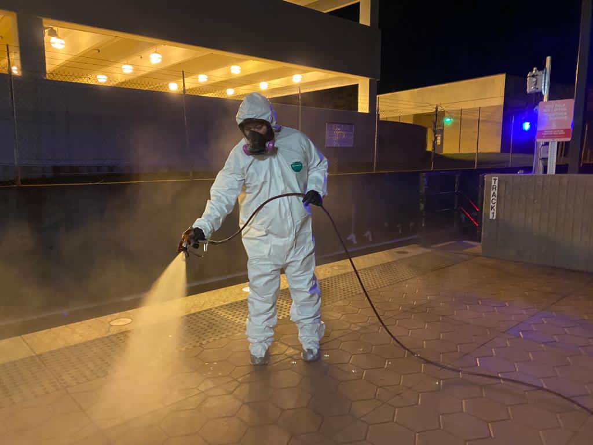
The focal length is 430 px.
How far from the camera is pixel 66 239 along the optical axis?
14.8 ft

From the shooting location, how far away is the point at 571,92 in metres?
24.5

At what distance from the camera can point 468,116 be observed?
885 inches

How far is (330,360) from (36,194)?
10.9 feet

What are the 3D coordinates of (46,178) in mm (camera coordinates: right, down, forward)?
(-2952, -516, 5043)

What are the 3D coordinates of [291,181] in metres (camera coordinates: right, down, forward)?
(-0.04, -0.33, 3.40)

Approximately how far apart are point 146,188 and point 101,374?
2312mm

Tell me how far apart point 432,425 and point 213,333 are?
2219 mm

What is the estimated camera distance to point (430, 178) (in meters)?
9.23

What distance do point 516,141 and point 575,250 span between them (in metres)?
16.7

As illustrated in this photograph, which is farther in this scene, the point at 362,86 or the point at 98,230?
the point at 362,86

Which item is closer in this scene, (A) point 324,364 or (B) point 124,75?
(A) point 324,364

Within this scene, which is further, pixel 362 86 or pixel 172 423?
pixel 362 86

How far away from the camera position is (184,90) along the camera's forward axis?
5.53 m

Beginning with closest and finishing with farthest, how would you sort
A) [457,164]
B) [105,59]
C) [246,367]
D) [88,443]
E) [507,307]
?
1. [88,443]
2. [246,367]
3. [507,307]
4. [105,59]
5. [457,164]

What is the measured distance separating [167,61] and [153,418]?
10673 mm

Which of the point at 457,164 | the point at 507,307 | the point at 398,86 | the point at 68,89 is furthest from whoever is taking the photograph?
the point at 398,86

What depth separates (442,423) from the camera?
105 inches

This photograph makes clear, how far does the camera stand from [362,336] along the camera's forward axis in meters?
4.00

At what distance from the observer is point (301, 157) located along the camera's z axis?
11.3ft

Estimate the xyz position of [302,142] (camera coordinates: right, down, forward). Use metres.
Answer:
(0.05, -0.65, 3.49)

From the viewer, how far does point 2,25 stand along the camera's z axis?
813cm

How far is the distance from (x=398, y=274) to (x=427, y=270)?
48 cm
